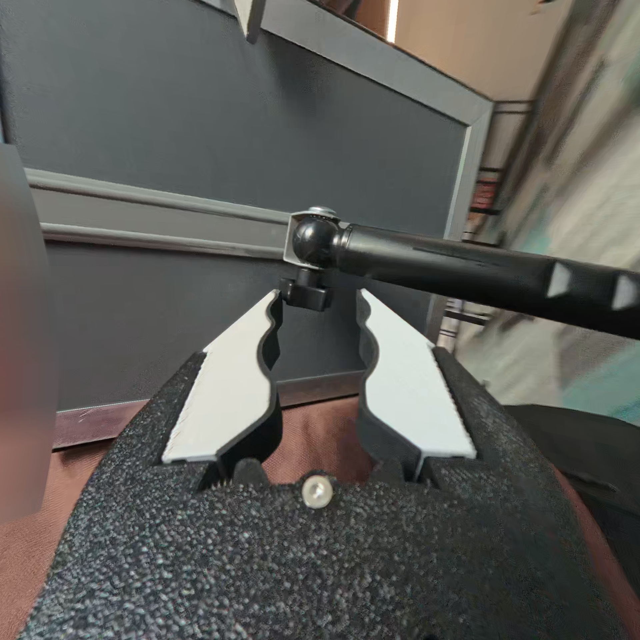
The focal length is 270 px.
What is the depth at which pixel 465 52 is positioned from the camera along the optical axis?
15.758ft

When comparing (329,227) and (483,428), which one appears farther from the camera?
(329,227)

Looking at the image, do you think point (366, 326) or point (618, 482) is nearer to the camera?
point (366, 326)

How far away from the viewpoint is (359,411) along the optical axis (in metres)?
0.076

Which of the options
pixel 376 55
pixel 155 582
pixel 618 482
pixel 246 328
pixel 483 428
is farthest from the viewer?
pixel 618 482

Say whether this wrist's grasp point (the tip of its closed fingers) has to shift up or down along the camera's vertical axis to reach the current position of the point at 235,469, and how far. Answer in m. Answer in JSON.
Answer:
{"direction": "down", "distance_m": 0.047}

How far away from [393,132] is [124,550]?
21.4 centimetres

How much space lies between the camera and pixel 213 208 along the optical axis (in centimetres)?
14.7

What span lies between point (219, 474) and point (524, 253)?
0.445 ft

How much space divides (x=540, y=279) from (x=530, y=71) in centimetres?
728.4

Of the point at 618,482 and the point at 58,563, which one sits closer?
the point at 58,563

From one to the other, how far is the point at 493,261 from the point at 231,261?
0.442 ft

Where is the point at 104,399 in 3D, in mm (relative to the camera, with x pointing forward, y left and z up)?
(145, 116, -43)

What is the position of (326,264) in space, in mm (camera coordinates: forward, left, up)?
(142, -3, 30)

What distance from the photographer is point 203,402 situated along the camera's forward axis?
0.242 ft

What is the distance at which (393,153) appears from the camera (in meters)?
0.172

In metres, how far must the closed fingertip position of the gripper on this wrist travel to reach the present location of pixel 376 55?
0.142

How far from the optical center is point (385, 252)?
12.7 centimetres

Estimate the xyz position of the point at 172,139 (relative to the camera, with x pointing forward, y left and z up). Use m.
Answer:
(0.132, 0.072, 0.089)

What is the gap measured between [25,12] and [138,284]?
0.108 metres

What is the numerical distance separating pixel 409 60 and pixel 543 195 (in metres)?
3.865

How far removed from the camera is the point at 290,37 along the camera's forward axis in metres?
0.140

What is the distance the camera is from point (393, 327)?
106 millimetres

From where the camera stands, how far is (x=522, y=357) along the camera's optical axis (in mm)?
2191

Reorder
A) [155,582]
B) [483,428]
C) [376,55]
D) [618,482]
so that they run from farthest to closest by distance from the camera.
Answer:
[618,482] → [376,55] → [483,428] → [155,582]

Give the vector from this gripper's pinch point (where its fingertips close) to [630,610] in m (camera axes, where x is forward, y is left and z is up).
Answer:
(0.012, -0.191, -0.192)

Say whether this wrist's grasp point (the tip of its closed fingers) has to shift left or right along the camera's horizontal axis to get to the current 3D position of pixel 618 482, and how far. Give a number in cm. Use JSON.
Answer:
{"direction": "right", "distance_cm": 26.7}
